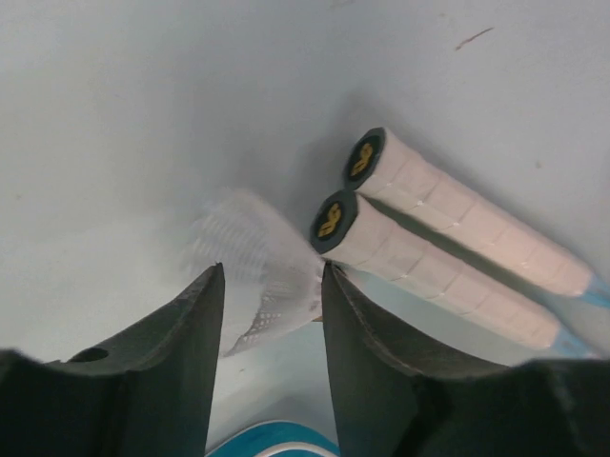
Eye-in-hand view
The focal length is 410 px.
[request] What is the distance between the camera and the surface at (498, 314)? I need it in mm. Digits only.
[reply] 223
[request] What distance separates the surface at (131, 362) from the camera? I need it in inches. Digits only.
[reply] 2.6
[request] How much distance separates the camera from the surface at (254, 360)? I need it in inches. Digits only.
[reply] 7.7
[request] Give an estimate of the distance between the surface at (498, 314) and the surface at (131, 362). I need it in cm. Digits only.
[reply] 20.5
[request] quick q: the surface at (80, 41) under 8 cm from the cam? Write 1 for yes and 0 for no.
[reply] 0
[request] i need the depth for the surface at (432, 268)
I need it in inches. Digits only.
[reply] 7.8
